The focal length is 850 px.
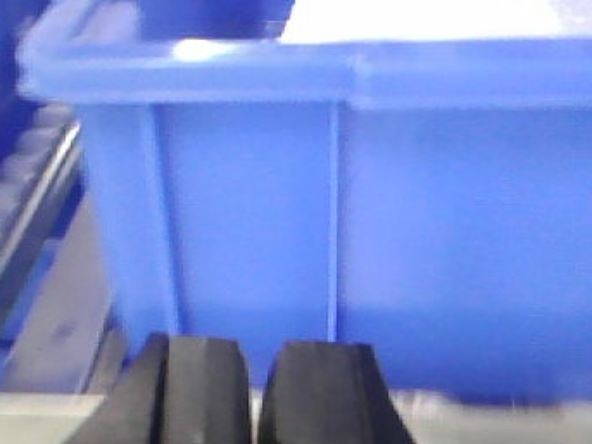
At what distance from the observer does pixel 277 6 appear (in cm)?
74.2

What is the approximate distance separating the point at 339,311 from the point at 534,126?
4.50 inches

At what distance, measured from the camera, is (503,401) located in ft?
1.310

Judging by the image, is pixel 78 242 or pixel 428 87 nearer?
pixel 428 87

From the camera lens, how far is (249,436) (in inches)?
3.97

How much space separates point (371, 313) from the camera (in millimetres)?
368

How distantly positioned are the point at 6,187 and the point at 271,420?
1.523 ft

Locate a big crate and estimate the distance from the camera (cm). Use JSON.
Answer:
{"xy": [392, 213], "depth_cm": 33.1}

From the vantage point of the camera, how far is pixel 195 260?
35.6cm

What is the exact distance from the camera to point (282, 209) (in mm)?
340

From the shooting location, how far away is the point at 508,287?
1.173 feet

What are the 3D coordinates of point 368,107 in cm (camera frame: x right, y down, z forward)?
(2.4, -3.8, 28.7)

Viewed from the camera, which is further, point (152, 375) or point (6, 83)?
point (6, 83)

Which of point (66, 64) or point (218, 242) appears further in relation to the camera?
point (218, 242)

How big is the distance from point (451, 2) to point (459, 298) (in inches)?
10.79

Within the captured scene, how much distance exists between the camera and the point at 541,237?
13.45 inches

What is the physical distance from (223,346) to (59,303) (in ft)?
1.093

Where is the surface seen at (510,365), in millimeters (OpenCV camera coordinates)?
(94, 63, 386)

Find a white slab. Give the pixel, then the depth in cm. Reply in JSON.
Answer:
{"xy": [478, 9], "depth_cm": 55.8}
